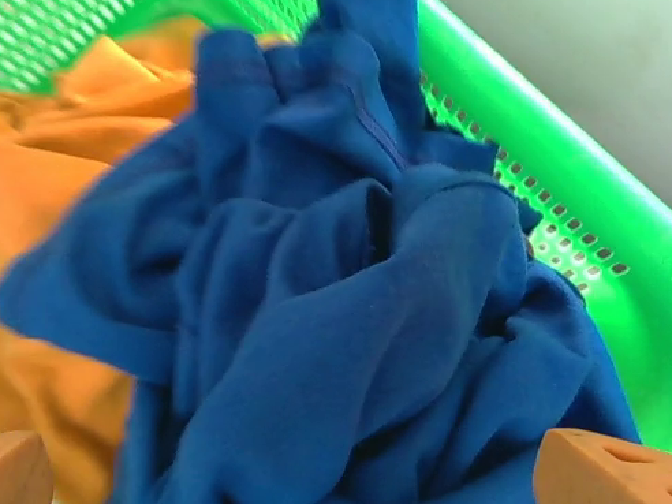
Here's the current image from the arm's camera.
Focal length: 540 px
Input: To find the mustard-yellow garment located at x=17, y=168 in a copy of this photo rotated 180 degrees, should you look on the left or right?
A. left
B. right
Output: B
Input: Which vertical edge of the picture, left or right, is nearest to the green basket located at x=616, y=250?
A. left
B. right
Output: B
Input: Could the gripper sweep through the whole right half of the photo and hit the part of the green basket located at x=616, y=250?
A. yes
B. no
Output: A
Input: A puck slides from the mustard-yellow garment located at x=17, y=168 horizontally toward the left border of the image. Will it go over the image's central vertical line?
A. no
B. yes
Output: A
